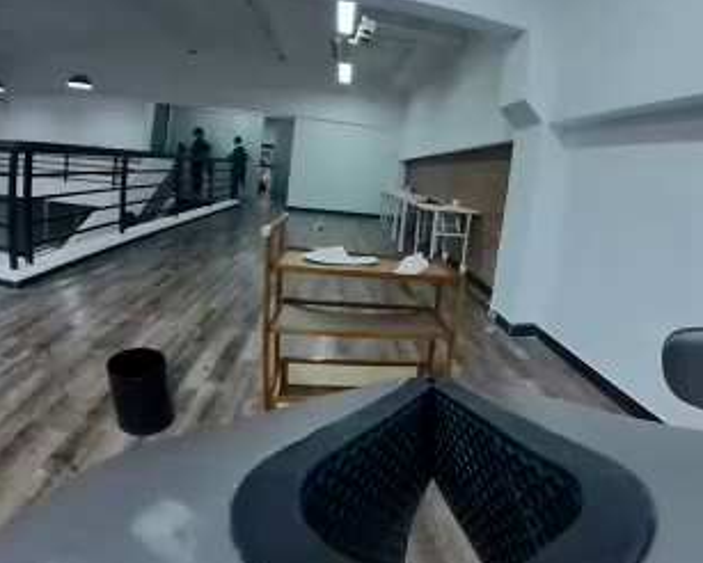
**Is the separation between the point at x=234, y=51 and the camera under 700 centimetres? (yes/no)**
yes

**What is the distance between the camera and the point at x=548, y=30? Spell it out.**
one hundred sixty-four centimetres

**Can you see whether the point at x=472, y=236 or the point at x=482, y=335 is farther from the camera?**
the point at x=472, y=236

